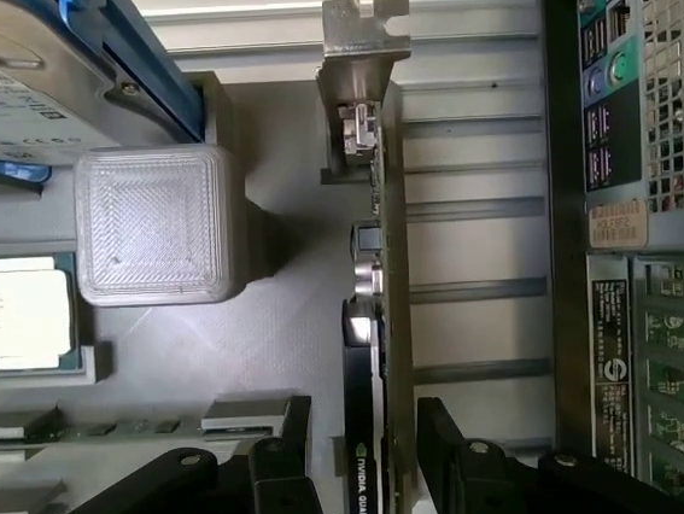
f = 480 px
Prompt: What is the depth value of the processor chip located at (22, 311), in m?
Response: That's 0.203 m.

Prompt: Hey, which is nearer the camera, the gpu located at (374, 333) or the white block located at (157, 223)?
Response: The white block, it seems.

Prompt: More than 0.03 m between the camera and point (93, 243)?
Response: Yes.

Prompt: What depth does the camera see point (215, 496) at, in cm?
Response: About 9.7 cm.

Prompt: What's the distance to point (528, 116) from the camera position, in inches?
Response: 9.1 in.

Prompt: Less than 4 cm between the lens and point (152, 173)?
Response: No.

